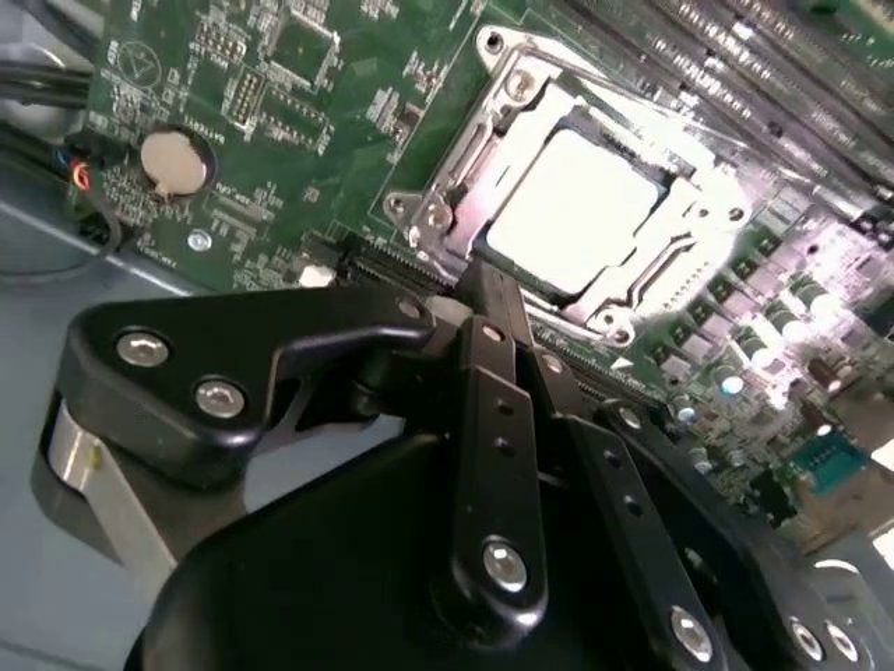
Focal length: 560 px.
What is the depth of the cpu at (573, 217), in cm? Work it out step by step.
Real span ≈ 4.3 cm
Opposite edges: (535, 274), (616, 157)
Apparent span = √((616 - 535)² + (274 - 157)²) = 142 px
Distance from the camera = focal length · real span / apparent span = 560 · 4.3 / 142 = 17.0 cm
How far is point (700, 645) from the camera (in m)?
0.063
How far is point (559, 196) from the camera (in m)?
0.169
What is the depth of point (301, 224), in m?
0.185
